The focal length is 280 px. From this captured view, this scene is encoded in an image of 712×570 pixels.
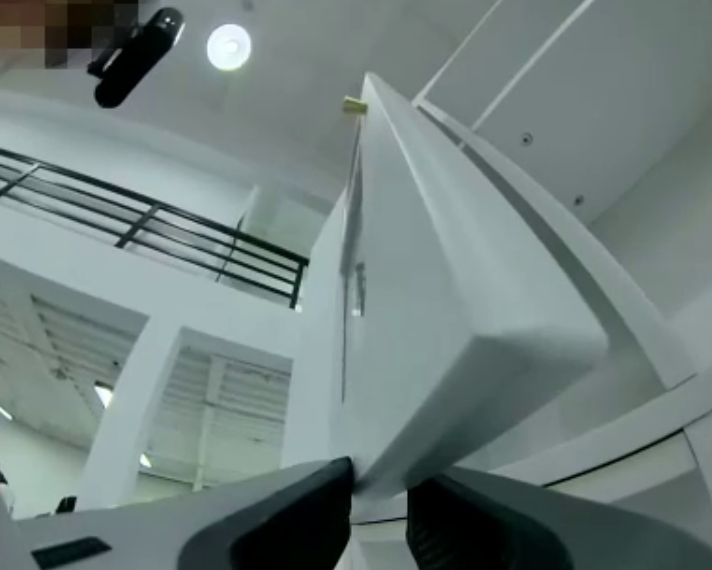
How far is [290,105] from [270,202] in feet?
4.14

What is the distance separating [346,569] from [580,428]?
0.985ft

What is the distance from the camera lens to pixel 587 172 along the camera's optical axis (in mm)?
296

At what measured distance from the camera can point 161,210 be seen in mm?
2415

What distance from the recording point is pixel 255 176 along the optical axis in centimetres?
343.9

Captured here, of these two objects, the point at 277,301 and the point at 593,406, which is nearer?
the point at 593,406

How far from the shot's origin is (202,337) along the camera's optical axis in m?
1.68

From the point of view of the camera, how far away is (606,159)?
11.00 inches

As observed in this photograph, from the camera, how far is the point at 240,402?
8.105 ft

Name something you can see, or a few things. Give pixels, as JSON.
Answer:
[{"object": "door", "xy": [455, 303]}]

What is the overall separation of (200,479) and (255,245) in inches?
173.42

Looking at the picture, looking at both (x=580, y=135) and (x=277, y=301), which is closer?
(x=580, y=135)

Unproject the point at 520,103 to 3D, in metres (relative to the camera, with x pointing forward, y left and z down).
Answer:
(0.260, -0.172, -0.205)

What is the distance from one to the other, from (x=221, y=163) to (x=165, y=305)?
2.44 m

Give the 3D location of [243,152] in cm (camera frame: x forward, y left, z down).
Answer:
(341.2, 141.7, -169.3)

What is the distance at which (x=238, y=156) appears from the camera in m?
3.36

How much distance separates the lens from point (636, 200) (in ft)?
0.94

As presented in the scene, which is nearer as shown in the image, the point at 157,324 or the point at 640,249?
the point at 640,249
